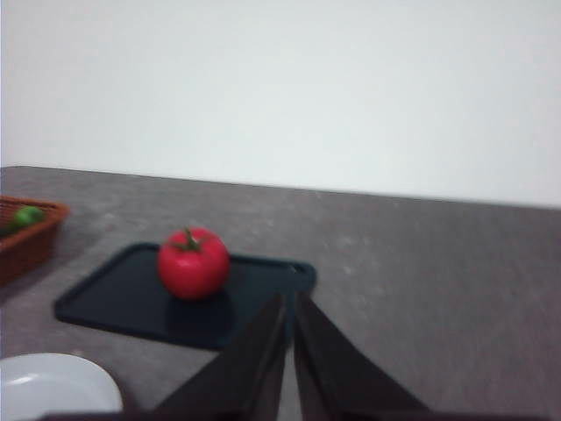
Let's figure out how wide the tomato at column 194, row 259 is. Measure in cm. Format: JSON
Answer: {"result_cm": 7.4}
Roughly how far is the wicker basket at column 28, row 247 from the white plate at column 41, row 383 in the actual scene? Measure in cm. Format: JSON
Answer: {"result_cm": 21.1}
Of the tomato at column 194, row 259 and the white plate at column 41, row 383, which sits deeper in the scene? Format: JSON
Answer: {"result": "tomato"}
Please determine how far apart the tray at column 124, row 298 and the tomato at column 194, row 259 are. Measure in cm. Format: JSON
Answer: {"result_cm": 10.4}
From where this photo was taken, how far away is the wicker basket at column 28, row 247? Measure in cm. Format: JSON
Answer: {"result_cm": 48.4}
